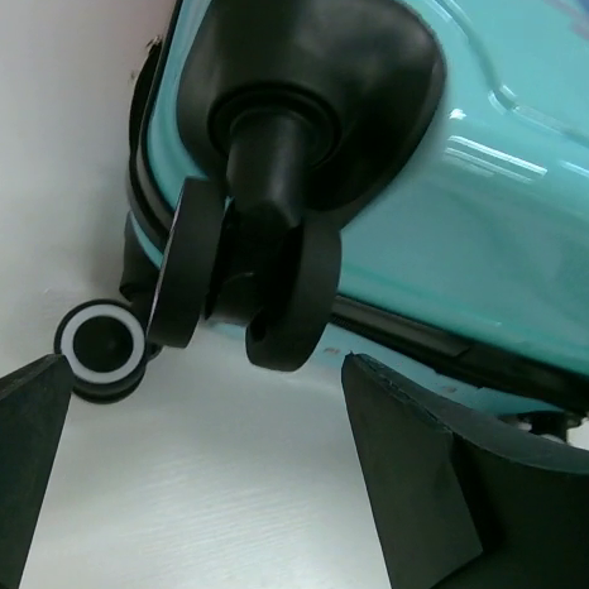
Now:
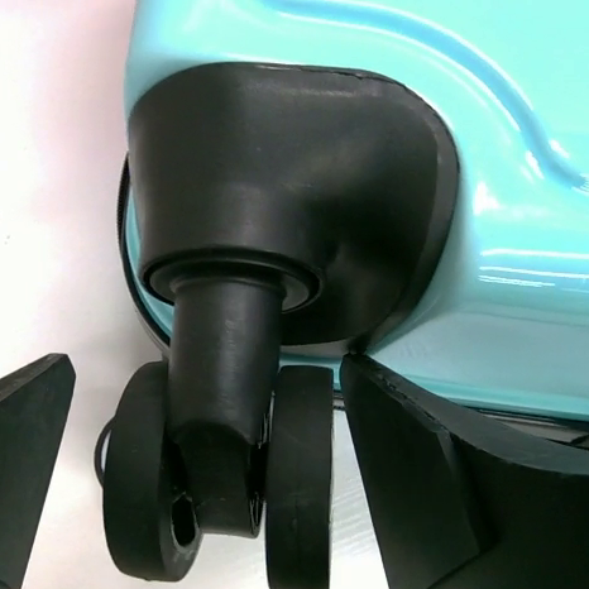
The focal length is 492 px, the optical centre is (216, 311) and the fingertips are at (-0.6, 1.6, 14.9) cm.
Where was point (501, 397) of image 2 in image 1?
[418, 304]
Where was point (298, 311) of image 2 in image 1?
[314, 171]
